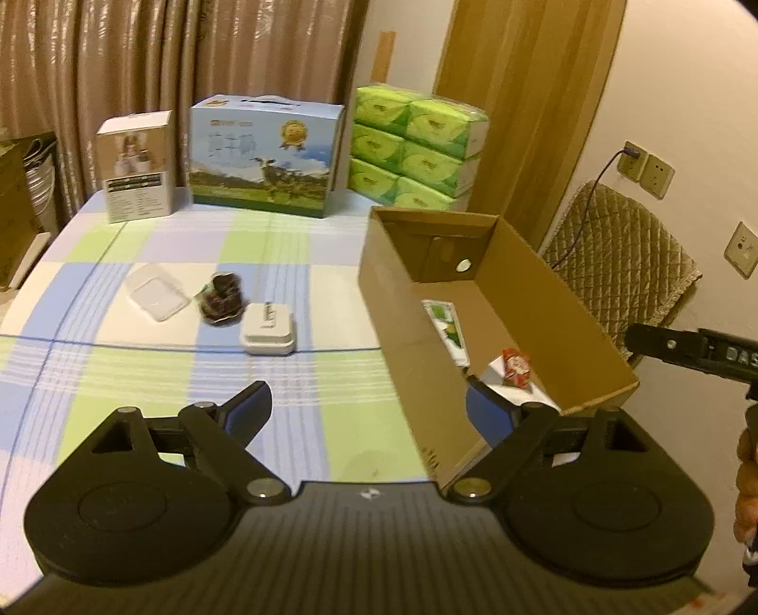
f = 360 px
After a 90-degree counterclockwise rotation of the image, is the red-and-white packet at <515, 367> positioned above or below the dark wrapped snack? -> above
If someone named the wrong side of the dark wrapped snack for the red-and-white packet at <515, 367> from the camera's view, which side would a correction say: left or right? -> right
